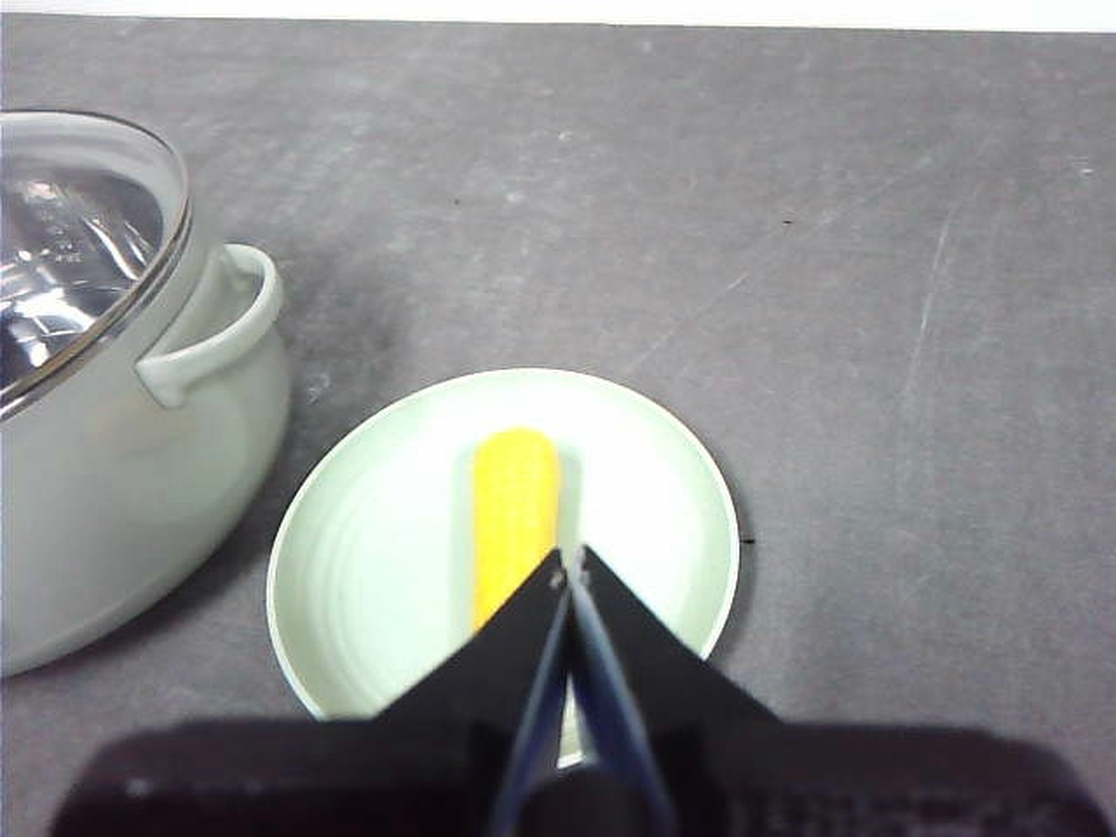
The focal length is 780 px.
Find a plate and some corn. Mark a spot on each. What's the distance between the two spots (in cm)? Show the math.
Plate: at (365, 560), depth ≈ 36.1 cm
Corn: at (511, 515), depth ≈ 33.1 cm
Difference in the image plane ≈ 7.4 cm
Depth difference = 36.1 - 33.1 = 3.0 cm
Total distance = sqrt(difference in the image plane^2 + depth difference^2) = sqrt(7.4^2 + 3.0^2) = 8.0 cm
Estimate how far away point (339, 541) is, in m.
0.366
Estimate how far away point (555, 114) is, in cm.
62.6
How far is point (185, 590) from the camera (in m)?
0.366
